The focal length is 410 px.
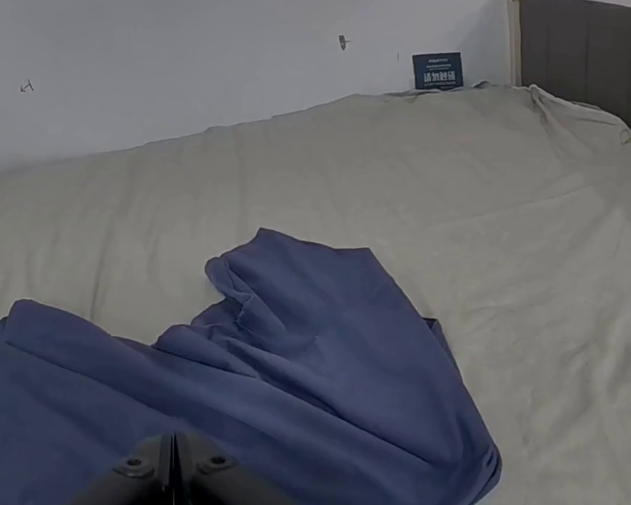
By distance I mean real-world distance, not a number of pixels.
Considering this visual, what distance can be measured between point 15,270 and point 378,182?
2.022ft

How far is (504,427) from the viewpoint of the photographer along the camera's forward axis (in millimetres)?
312

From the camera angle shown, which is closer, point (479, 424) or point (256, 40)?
point (479, 424)

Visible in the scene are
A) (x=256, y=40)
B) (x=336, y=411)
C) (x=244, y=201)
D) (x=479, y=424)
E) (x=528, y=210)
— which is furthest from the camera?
(x=256, y=40)

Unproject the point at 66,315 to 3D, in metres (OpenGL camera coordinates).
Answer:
(-0.294, -0.078, -0.418)

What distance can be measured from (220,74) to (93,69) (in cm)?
38.7

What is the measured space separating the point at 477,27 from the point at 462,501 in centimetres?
135.3

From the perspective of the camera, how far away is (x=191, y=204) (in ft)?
2.171

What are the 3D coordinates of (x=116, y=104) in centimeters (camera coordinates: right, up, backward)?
(-57.8, 46.3, -107.5)

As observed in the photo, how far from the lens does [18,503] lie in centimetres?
22.4

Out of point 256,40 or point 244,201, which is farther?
point 256,40

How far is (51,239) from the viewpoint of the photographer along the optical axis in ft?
1.974

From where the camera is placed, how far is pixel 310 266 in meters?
0.486

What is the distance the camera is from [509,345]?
1.257 ft

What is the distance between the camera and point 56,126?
1.059 meters

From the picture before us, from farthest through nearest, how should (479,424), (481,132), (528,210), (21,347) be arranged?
(481,132) > (528,210) > (21,347) > (479,424)

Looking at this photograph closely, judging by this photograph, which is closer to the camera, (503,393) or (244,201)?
(503,393)

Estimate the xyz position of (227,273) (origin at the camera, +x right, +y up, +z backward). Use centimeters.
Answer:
(-10.4, -2.5, -47.6)

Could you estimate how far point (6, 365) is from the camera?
1.162 feet

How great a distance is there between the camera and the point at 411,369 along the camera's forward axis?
0.354 metres

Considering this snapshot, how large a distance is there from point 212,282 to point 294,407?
20.5 centimetres

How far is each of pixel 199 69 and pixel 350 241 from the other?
838mm

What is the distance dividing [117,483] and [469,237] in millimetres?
529
